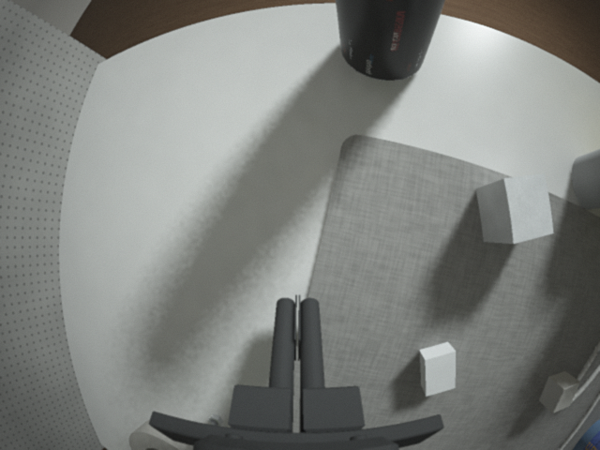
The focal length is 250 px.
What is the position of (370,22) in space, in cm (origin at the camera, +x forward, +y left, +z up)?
(8.0, -3.1, 8.7)

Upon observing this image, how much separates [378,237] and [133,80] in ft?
0.798

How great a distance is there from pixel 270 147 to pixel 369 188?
0.199 ft

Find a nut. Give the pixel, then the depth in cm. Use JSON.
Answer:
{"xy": [216, 420], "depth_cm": 13.7}

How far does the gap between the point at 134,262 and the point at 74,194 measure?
0.122m

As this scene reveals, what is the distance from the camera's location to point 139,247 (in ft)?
0.515

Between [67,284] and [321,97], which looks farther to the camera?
[67,284]

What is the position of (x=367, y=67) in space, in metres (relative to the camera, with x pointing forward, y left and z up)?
(0.116, -0.037, 0.087)

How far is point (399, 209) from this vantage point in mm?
123

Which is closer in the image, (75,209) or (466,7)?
(75,209)

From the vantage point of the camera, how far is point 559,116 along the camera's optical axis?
100mm

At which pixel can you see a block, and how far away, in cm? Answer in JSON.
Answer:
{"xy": [438, 368], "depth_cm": 10.3}

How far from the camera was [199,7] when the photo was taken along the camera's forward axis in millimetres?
1279

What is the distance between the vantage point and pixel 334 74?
0.133 m

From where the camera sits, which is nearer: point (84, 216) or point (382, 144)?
point (382, 144)

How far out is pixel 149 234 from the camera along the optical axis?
0.155 metres

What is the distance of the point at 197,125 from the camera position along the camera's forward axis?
15.0cm

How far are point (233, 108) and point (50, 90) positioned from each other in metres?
0.226

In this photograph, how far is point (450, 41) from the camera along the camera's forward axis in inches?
4.64
